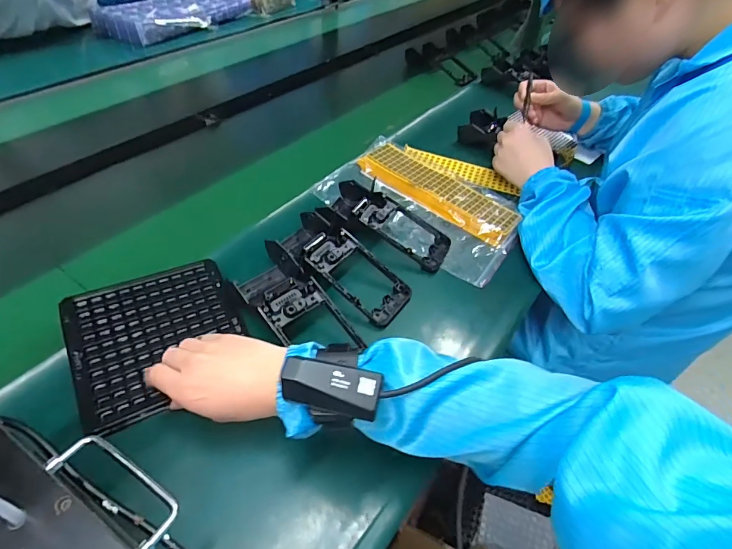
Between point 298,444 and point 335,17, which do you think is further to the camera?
point 335,17

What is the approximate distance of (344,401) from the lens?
282 mm

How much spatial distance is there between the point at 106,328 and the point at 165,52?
3.123ft

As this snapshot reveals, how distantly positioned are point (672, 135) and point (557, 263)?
0.595ft

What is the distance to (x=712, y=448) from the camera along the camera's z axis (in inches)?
9.17

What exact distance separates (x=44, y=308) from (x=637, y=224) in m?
0.677

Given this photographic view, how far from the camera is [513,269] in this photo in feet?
1.822

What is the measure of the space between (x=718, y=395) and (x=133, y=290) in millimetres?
1702

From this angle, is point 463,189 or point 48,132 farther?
point 48,132

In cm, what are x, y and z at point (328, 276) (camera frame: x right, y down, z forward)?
(-4.4, 0.2, 49.3)

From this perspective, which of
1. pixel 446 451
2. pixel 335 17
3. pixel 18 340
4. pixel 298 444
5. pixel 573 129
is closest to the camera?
pixel 446 451

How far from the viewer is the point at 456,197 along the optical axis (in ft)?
2.086

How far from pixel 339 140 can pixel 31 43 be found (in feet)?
3.015

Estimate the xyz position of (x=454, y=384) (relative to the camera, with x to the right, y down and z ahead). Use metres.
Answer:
(0.063, 0.078, 0.300)

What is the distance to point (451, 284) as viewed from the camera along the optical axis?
546mm

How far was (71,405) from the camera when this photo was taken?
388 millimetres

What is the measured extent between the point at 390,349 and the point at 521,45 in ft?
3.592

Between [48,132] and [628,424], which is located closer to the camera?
[628,424]

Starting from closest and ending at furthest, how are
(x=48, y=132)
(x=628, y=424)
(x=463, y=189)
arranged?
(x=628, y=424)
(x=463, y=189)
(x=48, y=132)

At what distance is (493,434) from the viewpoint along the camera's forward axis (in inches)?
11.19

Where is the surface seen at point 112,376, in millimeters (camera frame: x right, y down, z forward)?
(-246, 99, 409)

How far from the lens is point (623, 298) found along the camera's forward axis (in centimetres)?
48.6

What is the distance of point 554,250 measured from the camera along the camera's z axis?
0.550 metres
